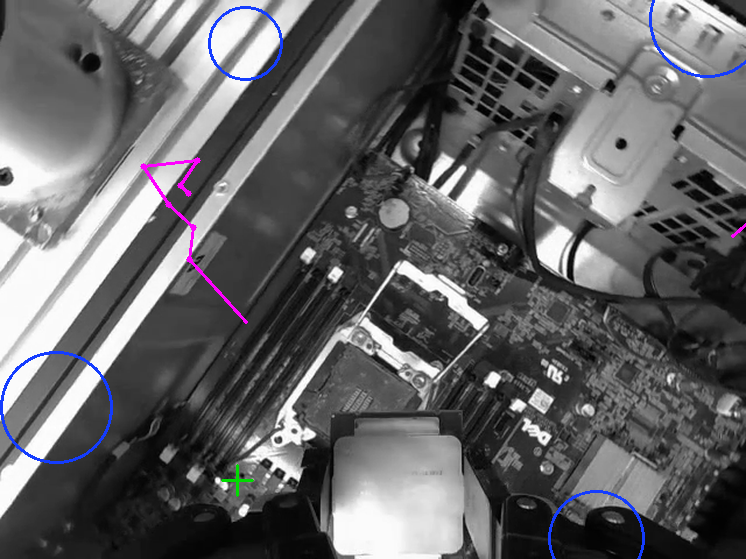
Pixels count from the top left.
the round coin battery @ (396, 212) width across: 2 cm
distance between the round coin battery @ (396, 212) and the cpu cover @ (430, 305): 6 cm
